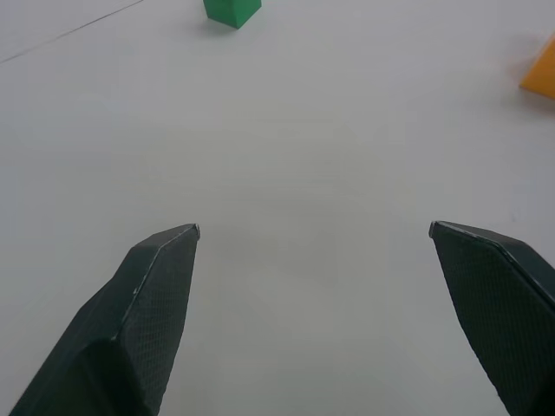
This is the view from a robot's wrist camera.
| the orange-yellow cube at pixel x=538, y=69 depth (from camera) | 19.5 cm |
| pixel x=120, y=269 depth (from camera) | 6.7 cm |
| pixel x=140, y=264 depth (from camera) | 6.7 cm |
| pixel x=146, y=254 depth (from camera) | 7.0 cm |
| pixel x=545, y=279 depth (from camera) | 6.2 cm |
